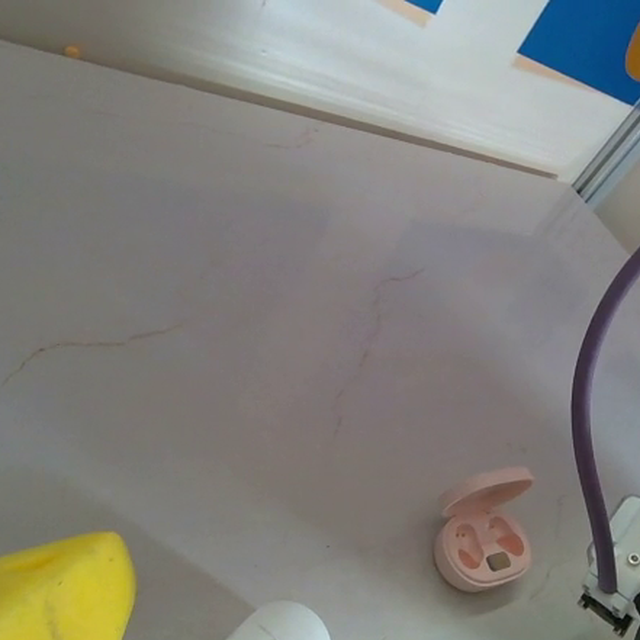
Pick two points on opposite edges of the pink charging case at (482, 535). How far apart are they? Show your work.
Real span: about 5.9 cm
Edges: (481, 590), (484, 474)
Span in pixels = sqrt((484 - 481)^2 + (590 - 474)^2) = 116 px
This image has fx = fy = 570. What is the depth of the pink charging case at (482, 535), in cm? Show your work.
Distance = focal length * real span / span in pixels = 570 * 5.9 / 116 = 29.0 cm
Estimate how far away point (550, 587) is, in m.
0.34
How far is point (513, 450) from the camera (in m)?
0.40
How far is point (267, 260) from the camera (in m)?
0.40
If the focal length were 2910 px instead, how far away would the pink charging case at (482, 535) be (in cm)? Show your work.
Distance = focal length * real span / span in pixels = 2910 * 5.9 / 116 = 148.0 cm
